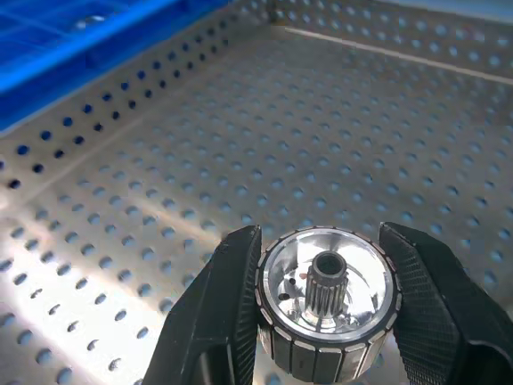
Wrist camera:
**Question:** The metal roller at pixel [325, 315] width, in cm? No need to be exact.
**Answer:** approximately 3 cm

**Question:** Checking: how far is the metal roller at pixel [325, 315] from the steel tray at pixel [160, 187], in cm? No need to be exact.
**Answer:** approximately 18 cm

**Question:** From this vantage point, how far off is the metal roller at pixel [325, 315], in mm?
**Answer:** approximately 78 mm

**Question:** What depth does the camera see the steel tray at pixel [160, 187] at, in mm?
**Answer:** approximately 230 mm

